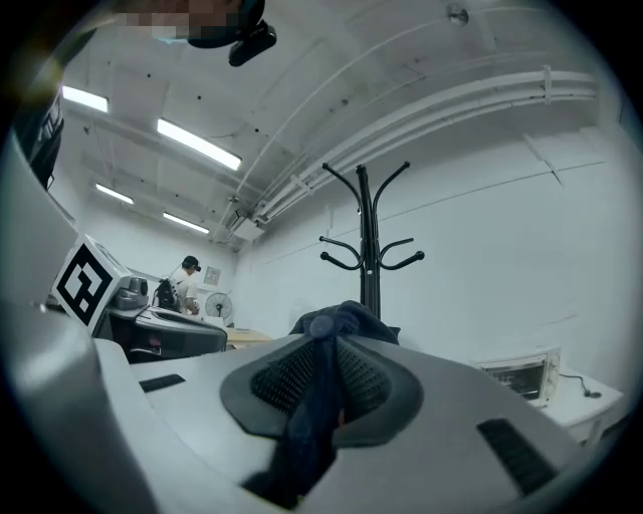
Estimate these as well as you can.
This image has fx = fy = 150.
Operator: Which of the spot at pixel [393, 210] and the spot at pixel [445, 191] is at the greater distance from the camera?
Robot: the spot at pixel [393, 210]
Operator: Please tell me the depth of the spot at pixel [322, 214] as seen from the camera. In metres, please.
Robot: 2.32 m
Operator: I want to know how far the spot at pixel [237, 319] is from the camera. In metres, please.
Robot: 3.67 m
